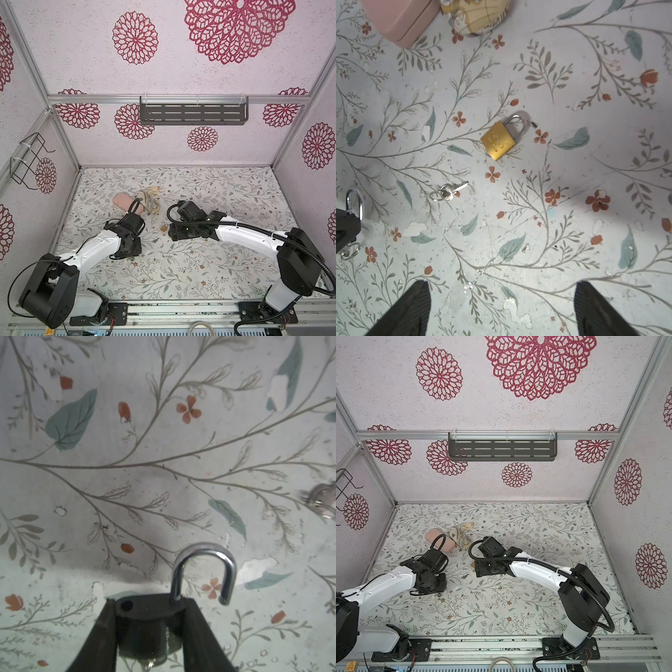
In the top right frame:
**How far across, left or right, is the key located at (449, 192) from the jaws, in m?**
Best guess: 0.051 m left.

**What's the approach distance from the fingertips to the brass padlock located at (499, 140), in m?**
About 0.112 m along the axis.

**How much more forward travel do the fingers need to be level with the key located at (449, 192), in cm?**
Roughly 11.6 cm.

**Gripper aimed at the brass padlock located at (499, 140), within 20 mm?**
no

